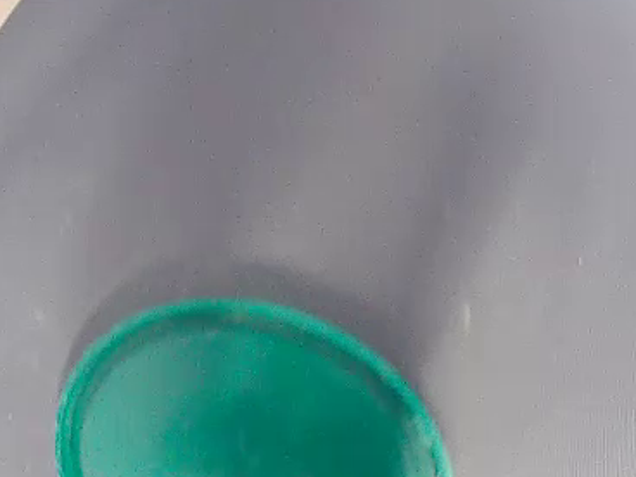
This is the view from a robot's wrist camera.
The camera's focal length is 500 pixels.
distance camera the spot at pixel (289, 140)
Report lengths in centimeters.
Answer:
9.3 centimeters
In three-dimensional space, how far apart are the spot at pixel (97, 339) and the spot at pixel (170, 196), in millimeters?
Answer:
33 millimeters
